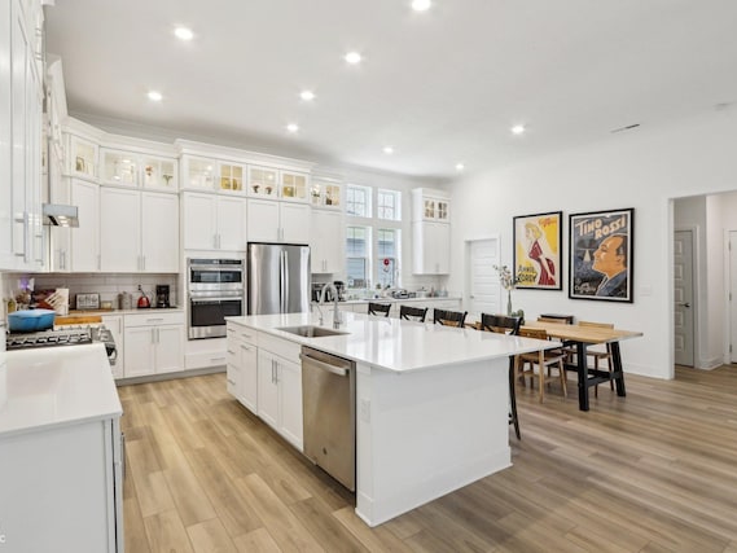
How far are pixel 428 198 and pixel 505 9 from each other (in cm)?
481

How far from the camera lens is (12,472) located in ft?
3.91

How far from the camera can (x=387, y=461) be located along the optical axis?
2.22 metres

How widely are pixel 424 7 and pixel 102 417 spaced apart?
3057mm

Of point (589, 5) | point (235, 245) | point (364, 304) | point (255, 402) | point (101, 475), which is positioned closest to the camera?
point (101, 475)

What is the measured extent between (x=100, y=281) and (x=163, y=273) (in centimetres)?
71

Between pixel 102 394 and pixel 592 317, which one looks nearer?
pixel 102 394

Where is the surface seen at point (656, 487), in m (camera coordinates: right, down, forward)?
(1.77, 1.30, 2.57)

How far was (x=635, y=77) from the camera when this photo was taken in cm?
390

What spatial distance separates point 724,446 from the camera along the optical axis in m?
3.19

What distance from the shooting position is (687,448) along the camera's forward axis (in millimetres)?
3137

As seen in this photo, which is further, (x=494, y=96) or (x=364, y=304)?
(x=364, y=304)

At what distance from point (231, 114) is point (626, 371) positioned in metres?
6.04

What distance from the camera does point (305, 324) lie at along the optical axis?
358 cm

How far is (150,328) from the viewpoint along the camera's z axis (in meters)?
4.82

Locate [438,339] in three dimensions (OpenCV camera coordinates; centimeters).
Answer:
(48, 44, 284)

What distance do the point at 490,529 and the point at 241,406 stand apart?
8.80 feet

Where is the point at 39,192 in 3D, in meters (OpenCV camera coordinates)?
(-1.57, -0.40, 1.93)

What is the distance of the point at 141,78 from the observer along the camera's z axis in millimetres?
3853

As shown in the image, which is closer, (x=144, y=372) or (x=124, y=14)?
(x=124, y=14)

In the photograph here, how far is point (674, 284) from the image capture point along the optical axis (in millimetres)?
5746

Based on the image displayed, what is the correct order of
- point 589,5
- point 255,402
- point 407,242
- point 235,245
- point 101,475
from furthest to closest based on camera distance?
point 407,242
point 235,245
point 255,402
point 589,5
point 101,475

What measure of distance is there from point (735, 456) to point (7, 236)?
4379 millimetres
